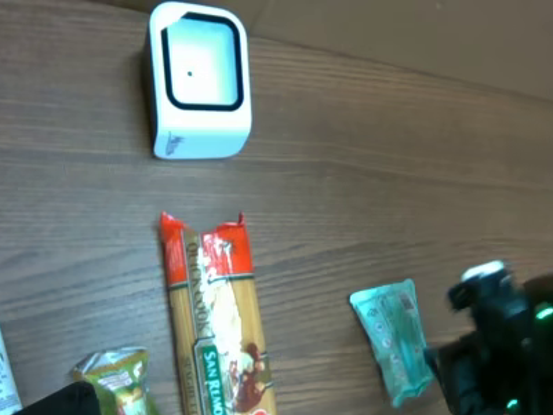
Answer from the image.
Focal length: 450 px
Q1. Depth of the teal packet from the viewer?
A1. around 541 mm

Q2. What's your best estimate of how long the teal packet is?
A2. around 136 mm

